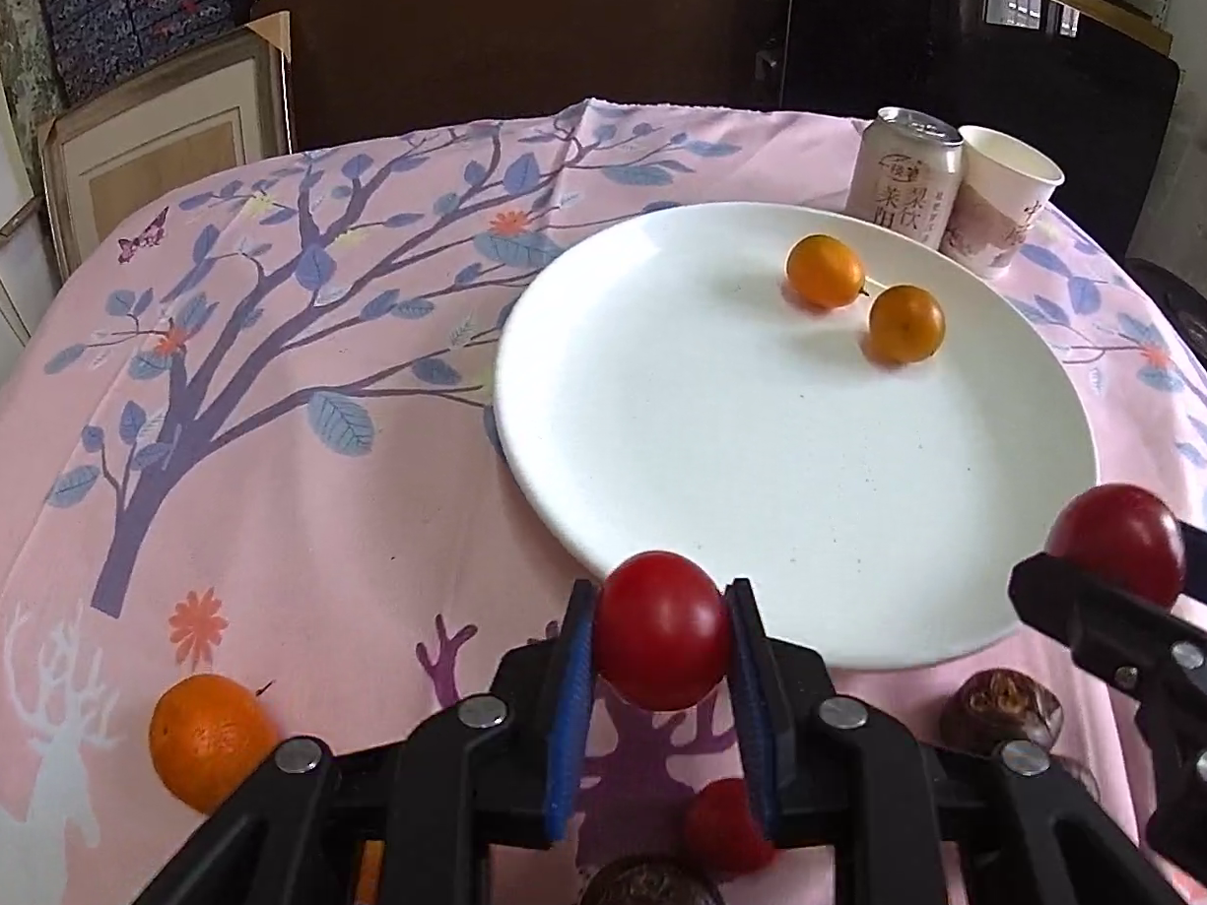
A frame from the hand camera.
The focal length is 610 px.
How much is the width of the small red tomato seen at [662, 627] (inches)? 1.0 inches.
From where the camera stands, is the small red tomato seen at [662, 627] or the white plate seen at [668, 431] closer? The small red tomato.
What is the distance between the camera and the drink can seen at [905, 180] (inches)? 11.6 inches.
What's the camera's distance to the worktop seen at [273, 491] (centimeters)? 21.6 centimeters.
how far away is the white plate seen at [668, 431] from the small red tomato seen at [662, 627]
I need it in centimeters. 14.4 centimeters.
